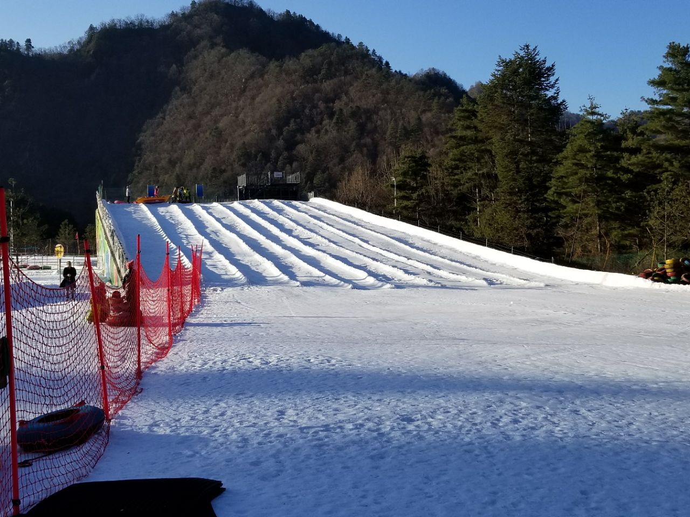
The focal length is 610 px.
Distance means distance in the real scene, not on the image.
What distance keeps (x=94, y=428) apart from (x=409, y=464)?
275 cm

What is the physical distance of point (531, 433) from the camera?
510 centimetres

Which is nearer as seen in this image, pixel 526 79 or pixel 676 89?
pixel 676 89

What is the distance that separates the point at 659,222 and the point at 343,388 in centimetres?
2551

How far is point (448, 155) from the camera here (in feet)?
168

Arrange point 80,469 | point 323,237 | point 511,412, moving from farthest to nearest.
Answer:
point 323,237
point 511,412
point 80,469

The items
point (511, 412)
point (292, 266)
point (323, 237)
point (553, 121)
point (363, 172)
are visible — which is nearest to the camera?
point (511, 412)

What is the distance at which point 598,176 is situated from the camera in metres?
33.0

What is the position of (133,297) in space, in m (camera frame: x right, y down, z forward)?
(-3.85, 0.71, 11.14)

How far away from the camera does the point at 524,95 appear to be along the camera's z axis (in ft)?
144

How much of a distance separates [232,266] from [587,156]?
68.5 feet

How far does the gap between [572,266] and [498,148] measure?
522 inches

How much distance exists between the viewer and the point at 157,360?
8.67 metres

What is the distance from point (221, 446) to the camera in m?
4.94

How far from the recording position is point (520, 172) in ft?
123

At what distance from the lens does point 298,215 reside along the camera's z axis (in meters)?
36.0

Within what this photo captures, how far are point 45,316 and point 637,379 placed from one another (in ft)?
42.1

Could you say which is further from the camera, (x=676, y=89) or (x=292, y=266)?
(x=676, y=89)

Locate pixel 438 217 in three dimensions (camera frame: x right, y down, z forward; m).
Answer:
(7.62, -3.32, 49.91)

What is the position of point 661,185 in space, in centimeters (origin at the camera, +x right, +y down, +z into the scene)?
(1556, -359, 3014)

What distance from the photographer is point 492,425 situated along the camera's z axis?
5340mm

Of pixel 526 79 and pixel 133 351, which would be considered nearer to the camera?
pixel 133 351

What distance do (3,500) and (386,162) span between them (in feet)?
237
